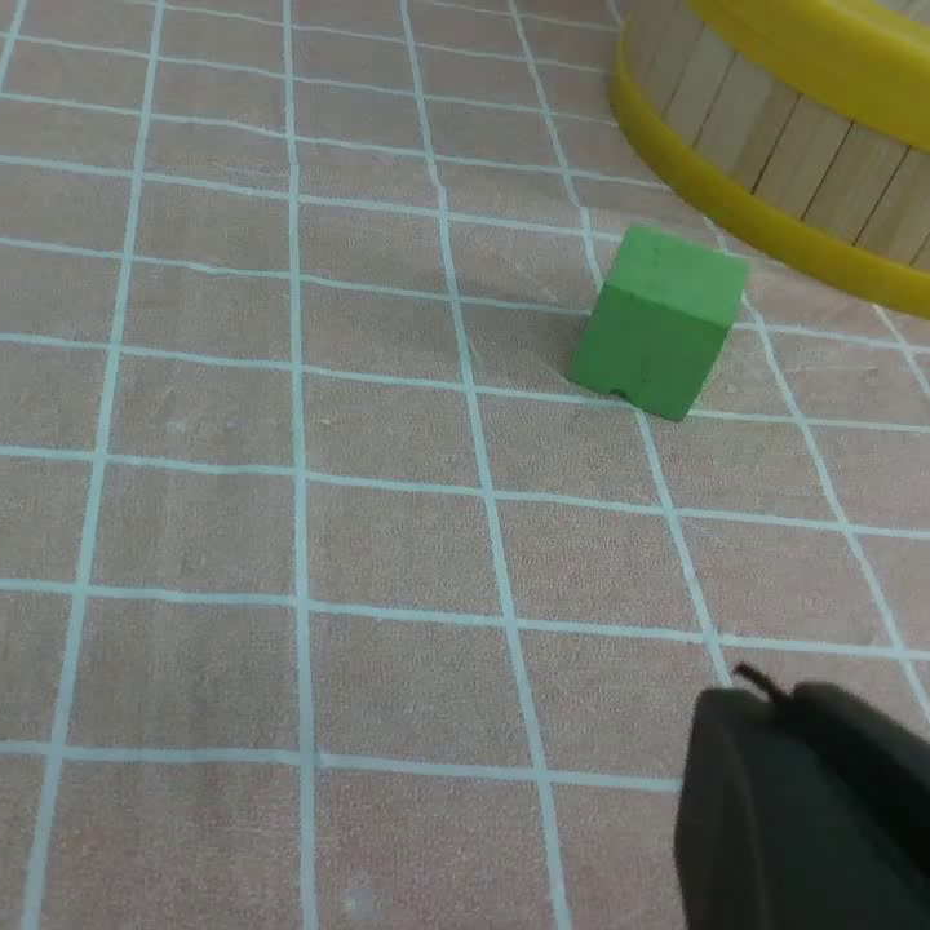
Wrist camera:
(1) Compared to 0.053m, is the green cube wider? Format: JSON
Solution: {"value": false}
